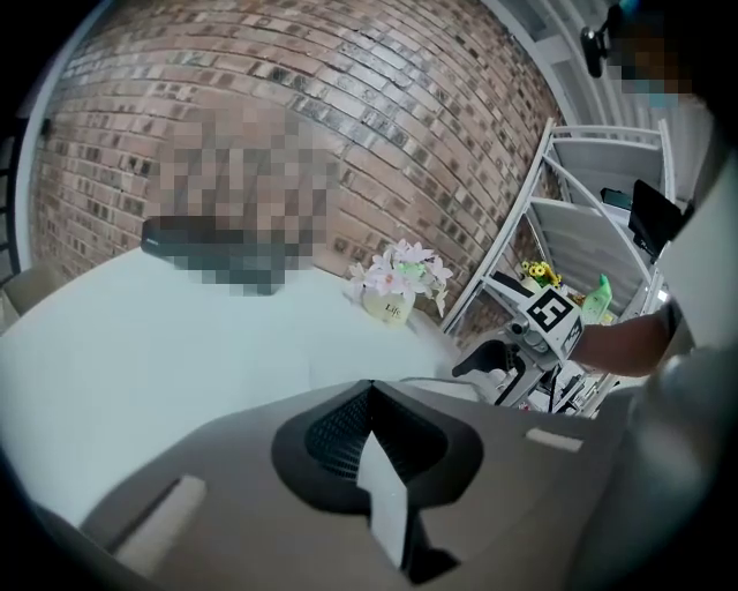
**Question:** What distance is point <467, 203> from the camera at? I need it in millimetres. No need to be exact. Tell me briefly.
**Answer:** Looks like 542 mm.

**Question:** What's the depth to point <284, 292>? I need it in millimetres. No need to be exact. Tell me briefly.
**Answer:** Maybe 297 mm.

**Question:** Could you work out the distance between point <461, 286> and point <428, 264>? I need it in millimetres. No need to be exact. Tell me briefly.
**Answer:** That's roughly 456 mm.

